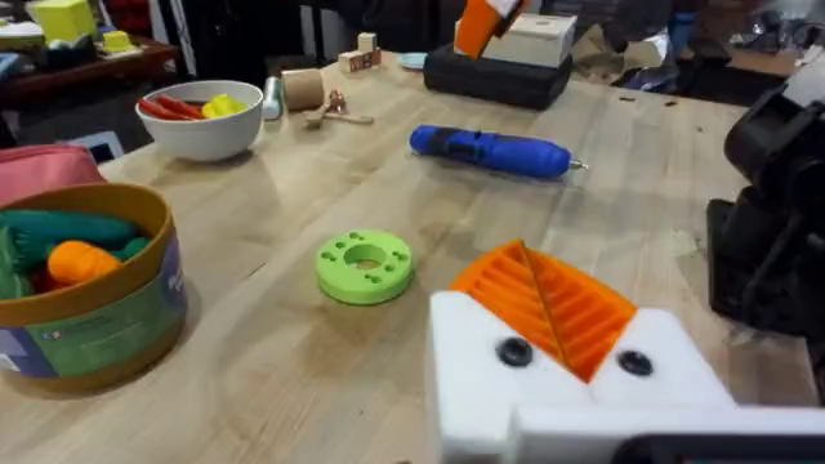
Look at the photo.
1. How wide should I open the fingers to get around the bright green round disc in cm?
8.3 centimeters
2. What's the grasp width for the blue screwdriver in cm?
4.3 centimeters
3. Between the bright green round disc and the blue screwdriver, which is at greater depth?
the blue screwdriver
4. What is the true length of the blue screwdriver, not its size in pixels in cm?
23.3 centimeters
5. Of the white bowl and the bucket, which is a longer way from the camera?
the white bowl
